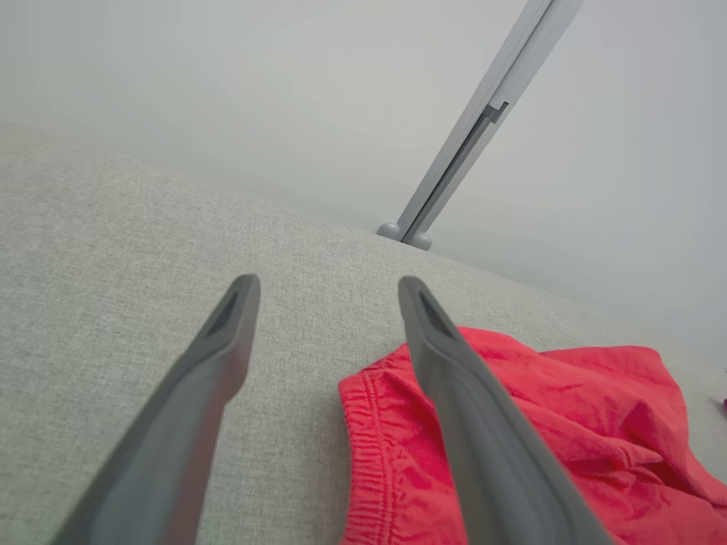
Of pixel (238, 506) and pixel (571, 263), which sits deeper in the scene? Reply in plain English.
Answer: Pixel (571, 263) is the more distant one.
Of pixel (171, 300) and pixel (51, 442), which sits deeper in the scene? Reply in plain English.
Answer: Pixel (171, 300) is the more distant one.
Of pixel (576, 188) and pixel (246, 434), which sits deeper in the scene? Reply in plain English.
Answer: Pixel (576, 188) is the more distant one.
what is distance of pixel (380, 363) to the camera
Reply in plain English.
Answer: I'd estimate 21.3 cm.
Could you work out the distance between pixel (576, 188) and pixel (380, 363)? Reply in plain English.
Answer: The distance is about 64.0 cm.
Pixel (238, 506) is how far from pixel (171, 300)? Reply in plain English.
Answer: Estimated: 12.0 cm.
